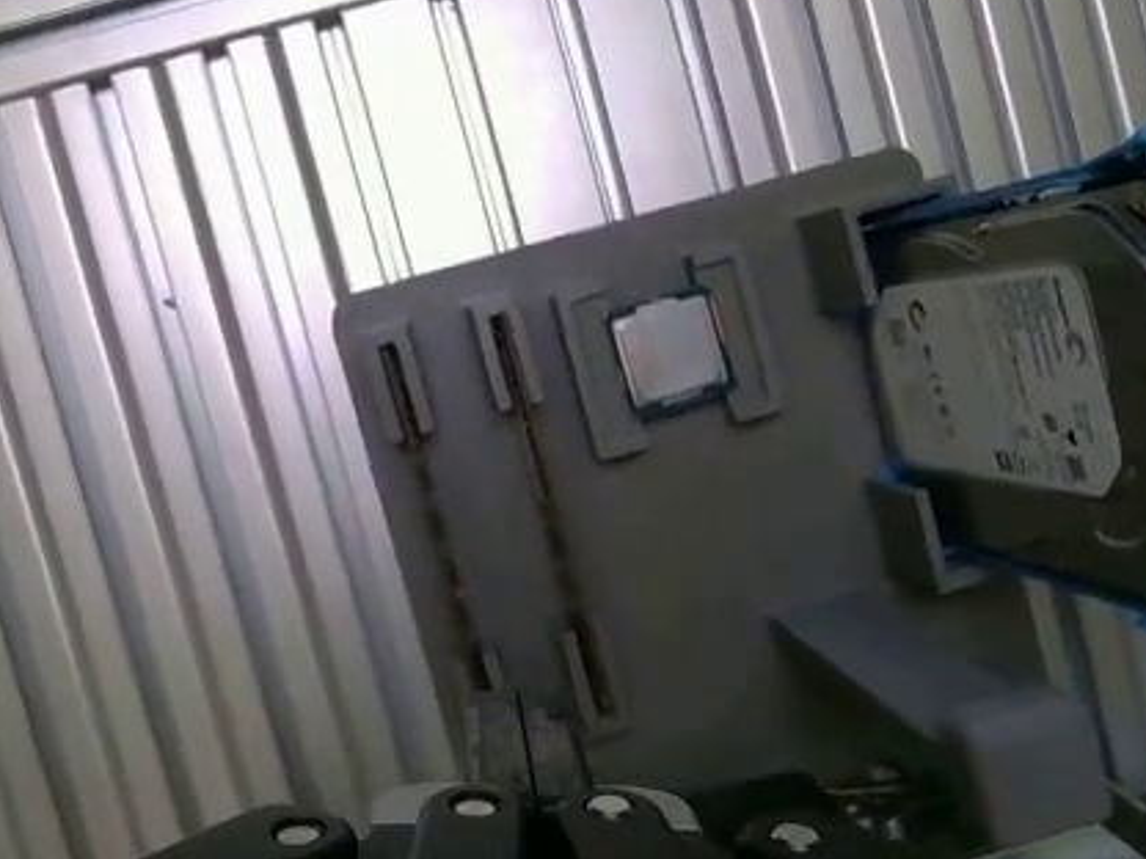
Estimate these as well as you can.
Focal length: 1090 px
Question: How wide must the gripper open to fit around the small square chip near (665,351), in cm?
Answer: ~3.4 cm.

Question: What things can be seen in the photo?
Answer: A grey fixture, a square computer chip, a hard drive with blue edges, a ribbed surface and part of a gripper.

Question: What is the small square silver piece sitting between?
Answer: Two raised grey brackets

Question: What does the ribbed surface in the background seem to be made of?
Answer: It seems to be made of shiny silver metal.

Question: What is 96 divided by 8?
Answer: 12

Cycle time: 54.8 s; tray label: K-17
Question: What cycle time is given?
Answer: 54.8 s

